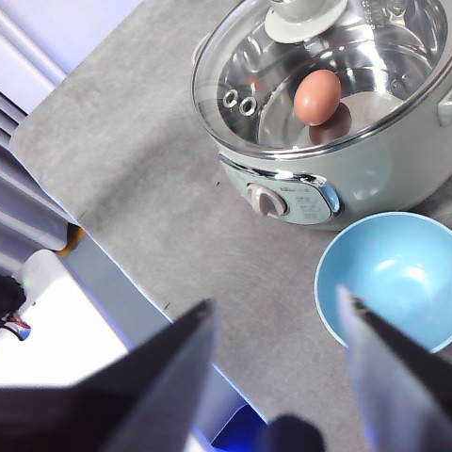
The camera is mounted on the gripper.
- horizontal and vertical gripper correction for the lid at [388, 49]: Right by 10.6 centimeters and up by 8.2 centimeters
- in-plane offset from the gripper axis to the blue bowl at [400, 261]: Right by 10.3 centimeters and down by 9.0 centimeters
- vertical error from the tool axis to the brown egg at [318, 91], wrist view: Up by 4.4 centimeters
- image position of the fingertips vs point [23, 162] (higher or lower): Lower
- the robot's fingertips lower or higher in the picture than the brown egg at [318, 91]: Lower
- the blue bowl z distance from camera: 36.7 centimeters
